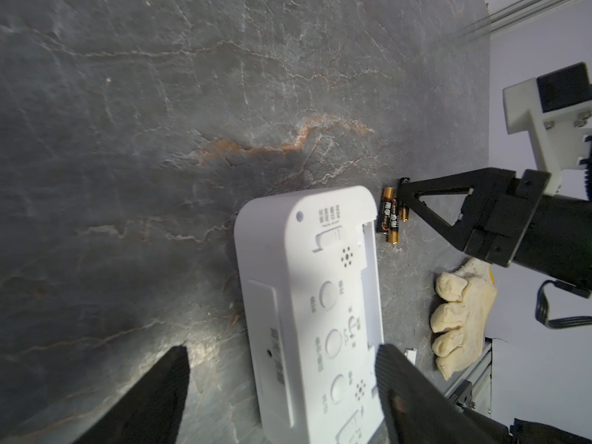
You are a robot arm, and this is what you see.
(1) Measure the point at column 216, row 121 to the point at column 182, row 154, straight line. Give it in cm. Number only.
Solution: 2.6
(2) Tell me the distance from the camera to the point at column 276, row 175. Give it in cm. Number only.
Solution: 15.6
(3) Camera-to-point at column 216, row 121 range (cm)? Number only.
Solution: 12.7
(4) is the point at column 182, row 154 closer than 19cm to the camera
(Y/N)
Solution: Y
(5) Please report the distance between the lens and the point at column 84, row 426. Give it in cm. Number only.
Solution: 9.0
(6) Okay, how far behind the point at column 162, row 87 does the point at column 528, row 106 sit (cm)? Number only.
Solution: 8.7
